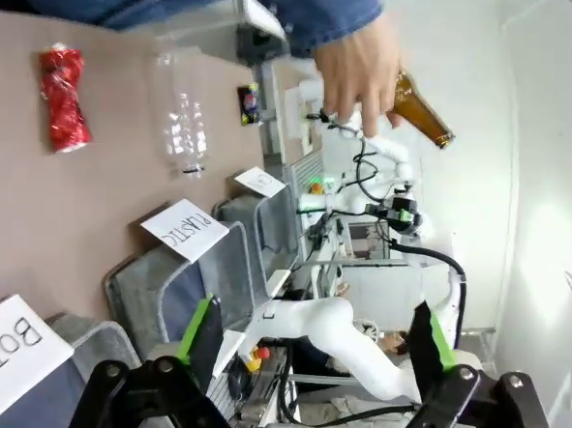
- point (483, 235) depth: 3.26m
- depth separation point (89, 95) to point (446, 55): 2.37m
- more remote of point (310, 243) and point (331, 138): Point (331, 138)
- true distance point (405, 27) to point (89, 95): 3.16m
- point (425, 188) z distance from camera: 3.28m
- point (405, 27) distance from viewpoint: 2.80m
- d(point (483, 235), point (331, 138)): 1.88m
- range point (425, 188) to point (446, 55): 1.33m
